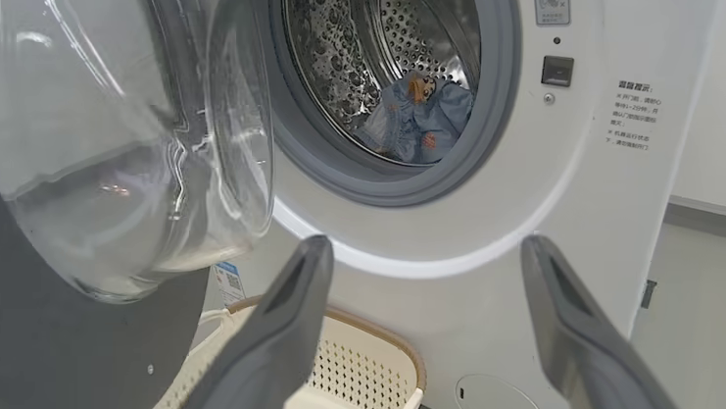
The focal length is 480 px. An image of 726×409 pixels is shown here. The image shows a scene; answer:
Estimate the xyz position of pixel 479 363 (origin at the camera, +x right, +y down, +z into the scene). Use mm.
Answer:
(125, 171, 493)

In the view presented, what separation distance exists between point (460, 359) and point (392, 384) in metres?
0.10

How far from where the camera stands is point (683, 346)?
683 mm

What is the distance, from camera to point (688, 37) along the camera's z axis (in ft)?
0.91

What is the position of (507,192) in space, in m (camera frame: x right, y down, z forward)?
(0.125, -0.010, 0.408)

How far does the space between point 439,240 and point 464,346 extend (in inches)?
4.84

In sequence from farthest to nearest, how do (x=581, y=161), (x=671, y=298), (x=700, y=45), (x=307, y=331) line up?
(x=671, y=298), (x=581, y=161), (x=700, y=45), (x=307, y=331)

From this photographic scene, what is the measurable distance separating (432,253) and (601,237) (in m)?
0.17

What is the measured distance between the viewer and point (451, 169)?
16.96 inches

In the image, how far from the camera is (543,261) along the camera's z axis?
0.10m

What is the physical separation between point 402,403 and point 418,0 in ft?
2.04

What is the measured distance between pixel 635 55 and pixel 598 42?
0.094ft

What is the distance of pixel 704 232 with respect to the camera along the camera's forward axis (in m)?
0.97

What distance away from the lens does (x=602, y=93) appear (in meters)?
0.32

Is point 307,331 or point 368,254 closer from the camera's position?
point 307,331

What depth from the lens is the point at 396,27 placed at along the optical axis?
0.84 m

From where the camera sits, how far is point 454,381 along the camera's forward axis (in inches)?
20.90

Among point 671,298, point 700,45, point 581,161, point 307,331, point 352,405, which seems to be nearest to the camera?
point 307,331

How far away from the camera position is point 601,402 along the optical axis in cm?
6.6

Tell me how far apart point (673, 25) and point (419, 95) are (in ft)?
1.04

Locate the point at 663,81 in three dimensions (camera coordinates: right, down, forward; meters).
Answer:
(0.193, -0.079, 0.294)

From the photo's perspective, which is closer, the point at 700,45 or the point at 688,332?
the point at 700,45

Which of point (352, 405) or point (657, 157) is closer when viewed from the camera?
point (657, 157)
